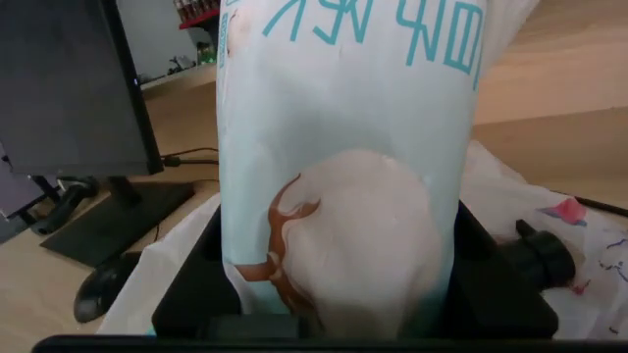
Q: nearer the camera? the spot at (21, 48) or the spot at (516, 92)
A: spot at (516, 92)
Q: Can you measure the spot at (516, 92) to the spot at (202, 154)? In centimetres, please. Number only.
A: 53.6
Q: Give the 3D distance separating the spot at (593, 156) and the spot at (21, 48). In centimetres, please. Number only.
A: 72.5
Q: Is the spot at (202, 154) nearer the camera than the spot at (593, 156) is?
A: No.
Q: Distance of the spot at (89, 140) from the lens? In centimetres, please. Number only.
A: 40.5
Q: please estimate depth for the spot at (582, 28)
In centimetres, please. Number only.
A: 32.6
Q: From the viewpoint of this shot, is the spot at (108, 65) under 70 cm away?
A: Yes.
